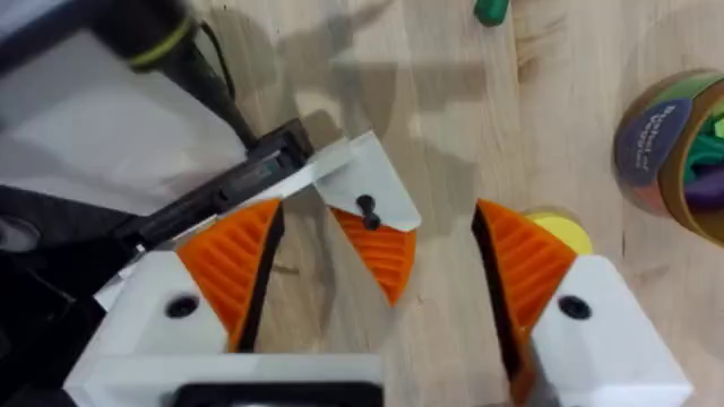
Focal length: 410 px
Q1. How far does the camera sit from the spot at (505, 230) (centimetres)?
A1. Approx. 12.2 cm

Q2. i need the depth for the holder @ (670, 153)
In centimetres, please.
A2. Approx. 30.2 cm

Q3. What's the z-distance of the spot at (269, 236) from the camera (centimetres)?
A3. Approx. 12.5 cm

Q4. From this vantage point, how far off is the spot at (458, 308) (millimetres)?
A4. Approx. 430 mm

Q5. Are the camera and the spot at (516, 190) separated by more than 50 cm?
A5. Nope

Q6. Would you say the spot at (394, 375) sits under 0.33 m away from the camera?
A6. Nope

